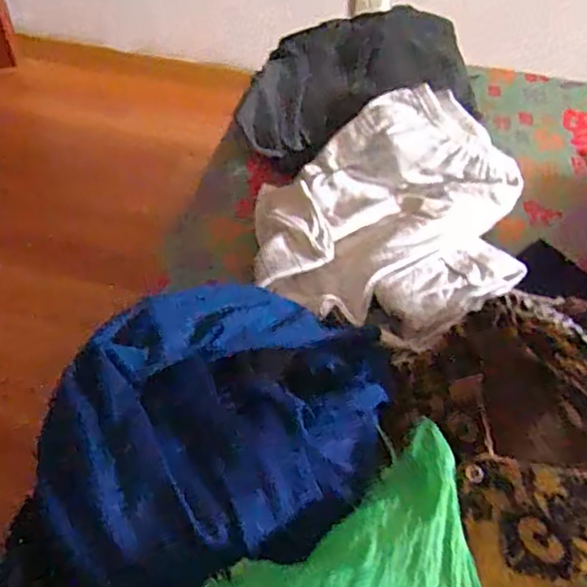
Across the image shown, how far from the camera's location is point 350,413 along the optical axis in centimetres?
50.0

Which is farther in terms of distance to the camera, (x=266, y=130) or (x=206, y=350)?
(x=266, y=130)

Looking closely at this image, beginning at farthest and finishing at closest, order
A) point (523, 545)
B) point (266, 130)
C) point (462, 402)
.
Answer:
point (266, 130) > point (462, 402) > point (523, 545)

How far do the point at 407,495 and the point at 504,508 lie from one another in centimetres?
7.2

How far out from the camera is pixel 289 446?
0.495 m

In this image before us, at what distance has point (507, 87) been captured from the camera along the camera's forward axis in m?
1.041

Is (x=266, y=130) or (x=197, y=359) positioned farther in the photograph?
(x=266, y=130)

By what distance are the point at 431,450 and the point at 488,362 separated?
0.340 feet

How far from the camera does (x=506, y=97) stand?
102.3 cm

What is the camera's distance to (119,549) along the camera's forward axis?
47.6cm

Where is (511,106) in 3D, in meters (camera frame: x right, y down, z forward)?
(0.355, -0.303, 1.012)

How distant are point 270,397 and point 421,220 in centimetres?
36.4

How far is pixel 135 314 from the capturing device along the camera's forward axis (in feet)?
1.831

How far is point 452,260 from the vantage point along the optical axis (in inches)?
28.73

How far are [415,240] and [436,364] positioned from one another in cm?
23.0

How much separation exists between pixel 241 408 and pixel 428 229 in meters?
0.369

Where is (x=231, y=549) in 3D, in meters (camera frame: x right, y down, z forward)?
(-0.047, 0.195, 0.468)

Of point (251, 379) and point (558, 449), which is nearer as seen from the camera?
point (558, 449)

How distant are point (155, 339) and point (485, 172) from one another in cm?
53.8

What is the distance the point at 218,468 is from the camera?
49.5 cm

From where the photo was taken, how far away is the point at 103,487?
1.622 ft

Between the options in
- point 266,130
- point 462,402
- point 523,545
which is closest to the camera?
point 523,545

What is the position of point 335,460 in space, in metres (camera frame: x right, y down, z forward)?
(0.033, 0.132, 0.485)
